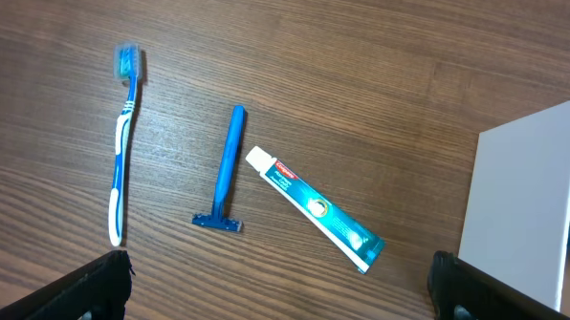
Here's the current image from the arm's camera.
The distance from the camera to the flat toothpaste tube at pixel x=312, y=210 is 10.4 inches.
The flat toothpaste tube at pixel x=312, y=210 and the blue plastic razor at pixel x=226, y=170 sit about 3.2 inches from each other.
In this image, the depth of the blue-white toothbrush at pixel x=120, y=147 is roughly 10.9 inches.
